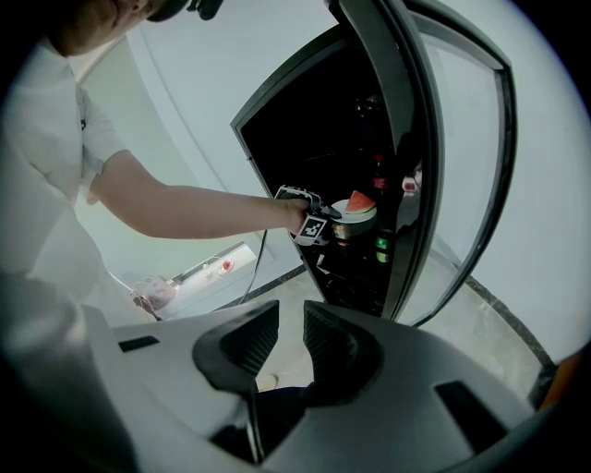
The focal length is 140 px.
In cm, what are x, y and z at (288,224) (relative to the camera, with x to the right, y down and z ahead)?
(-1.4, -2.1, 27.7)

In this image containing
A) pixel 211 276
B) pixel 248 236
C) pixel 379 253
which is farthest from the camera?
pixel 211 276

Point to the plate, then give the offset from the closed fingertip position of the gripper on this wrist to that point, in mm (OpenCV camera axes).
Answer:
(343, 207), offset (165, -147, 342)

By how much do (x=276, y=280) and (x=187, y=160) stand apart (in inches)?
40.31

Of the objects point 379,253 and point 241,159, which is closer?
point 379,253

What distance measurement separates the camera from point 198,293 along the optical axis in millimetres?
933

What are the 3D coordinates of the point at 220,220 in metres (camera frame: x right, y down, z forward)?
(-0.121, -0.024, 0.208)

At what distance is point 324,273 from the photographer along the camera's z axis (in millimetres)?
648

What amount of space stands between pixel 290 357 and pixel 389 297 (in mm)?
803

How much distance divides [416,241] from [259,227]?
0.779ft

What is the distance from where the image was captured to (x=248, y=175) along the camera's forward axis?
692 mm

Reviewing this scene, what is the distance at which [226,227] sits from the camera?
219 millimetres

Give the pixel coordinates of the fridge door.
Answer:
(461, 166)

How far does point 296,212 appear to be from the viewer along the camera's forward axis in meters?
0.282

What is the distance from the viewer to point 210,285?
3.080ft

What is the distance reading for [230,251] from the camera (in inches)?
44.51

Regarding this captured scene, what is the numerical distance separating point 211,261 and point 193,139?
3.236ft

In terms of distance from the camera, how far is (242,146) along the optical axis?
321mm

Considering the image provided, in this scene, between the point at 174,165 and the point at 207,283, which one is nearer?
the point at 174,165
